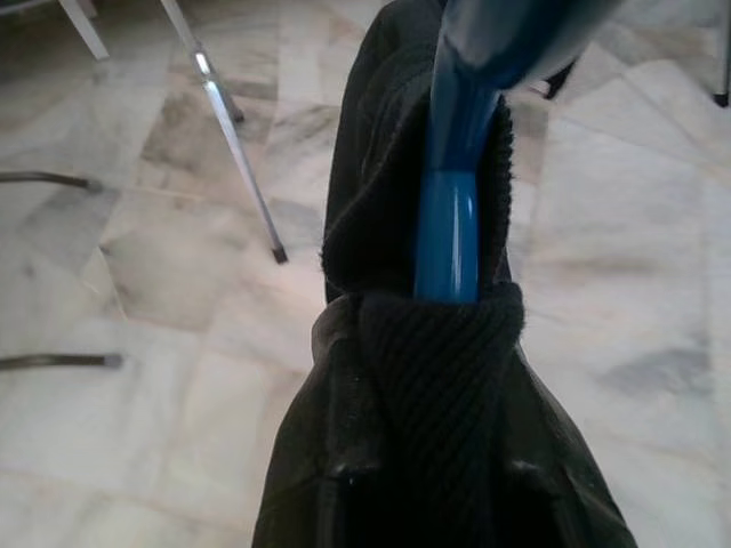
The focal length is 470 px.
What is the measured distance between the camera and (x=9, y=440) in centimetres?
78.3

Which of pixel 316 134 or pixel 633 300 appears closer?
pixel 633 300

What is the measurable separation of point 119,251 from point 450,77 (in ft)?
3.270

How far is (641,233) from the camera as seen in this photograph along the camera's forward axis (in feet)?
2.894

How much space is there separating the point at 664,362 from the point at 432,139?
0.889m

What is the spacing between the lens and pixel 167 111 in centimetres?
111.4

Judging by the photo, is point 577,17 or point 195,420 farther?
point 195,420

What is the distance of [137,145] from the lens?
1060 mm

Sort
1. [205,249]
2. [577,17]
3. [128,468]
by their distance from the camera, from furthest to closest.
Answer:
1. [205,249]
2. [128,468]
3. [577,17]

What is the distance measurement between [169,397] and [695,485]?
0.837 m

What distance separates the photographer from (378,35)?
0.143 meters

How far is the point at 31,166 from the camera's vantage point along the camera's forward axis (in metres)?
1.045

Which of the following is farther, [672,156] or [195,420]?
[672,156]

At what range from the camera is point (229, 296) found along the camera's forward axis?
855 mm

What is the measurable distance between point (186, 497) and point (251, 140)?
734 millimetres

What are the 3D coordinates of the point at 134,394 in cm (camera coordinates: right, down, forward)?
(-40.8, 20.0, 79.1)

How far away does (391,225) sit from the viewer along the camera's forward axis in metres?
0.079

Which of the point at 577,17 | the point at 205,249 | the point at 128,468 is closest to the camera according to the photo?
the point at 577,17

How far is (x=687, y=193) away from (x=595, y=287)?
0.293 m

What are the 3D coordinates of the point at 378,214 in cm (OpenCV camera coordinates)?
(0.1, -1.1, 7.8)

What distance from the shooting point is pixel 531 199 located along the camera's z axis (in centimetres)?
92.5

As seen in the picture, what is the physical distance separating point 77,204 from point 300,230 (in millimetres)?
496

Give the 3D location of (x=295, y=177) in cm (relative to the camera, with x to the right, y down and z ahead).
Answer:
(-16.3, -21.2, 98.2)
